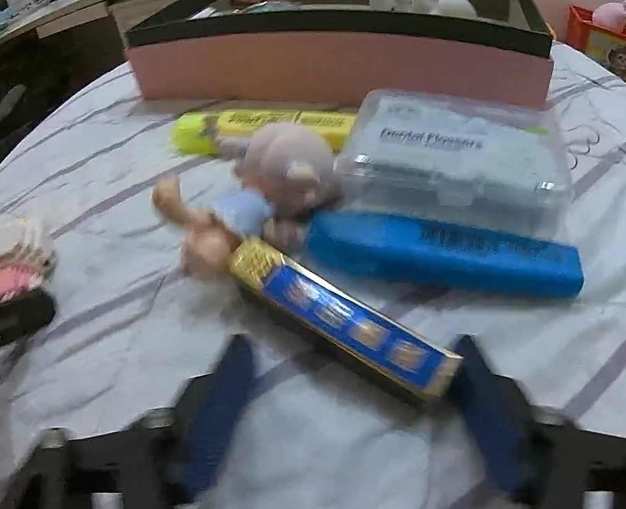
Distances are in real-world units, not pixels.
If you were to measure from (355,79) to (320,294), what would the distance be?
0.456 feet

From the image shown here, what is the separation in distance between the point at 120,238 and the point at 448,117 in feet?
0.508

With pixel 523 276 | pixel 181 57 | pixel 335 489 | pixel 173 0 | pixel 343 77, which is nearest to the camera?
pixel 335 489

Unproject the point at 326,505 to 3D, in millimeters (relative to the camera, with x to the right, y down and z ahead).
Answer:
(2, 70, 91)

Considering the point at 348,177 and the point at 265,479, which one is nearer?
the point at 265,479

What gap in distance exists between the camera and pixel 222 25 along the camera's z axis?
19.8 centimetres

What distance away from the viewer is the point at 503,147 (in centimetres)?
12.7

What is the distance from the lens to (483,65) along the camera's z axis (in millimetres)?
165

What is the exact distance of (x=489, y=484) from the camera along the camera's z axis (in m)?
0.086

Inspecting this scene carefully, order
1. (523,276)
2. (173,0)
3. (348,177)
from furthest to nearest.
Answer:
(173,0) > (348,177) > (523,276)

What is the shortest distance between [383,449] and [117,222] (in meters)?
0.156

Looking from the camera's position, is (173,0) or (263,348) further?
(173,0)

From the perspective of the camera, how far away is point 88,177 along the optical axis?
0.667ft

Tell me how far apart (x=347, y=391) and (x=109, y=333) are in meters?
0.094

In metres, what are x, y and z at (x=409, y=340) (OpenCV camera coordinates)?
(0.027, 0.024, 0.104)

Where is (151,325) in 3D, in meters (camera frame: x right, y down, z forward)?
(-0.062, 0.027, 0.136)

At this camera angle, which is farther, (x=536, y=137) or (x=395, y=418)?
(x=536, y=137)

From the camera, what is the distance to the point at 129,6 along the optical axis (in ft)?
2.972

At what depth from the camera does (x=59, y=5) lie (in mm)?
1106

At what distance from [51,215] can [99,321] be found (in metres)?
0.096

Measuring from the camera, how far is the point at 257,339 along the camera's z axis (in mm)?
128

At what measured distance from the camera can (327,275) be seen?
0.464 feet

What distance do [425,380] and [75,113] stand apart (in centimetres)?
32.9
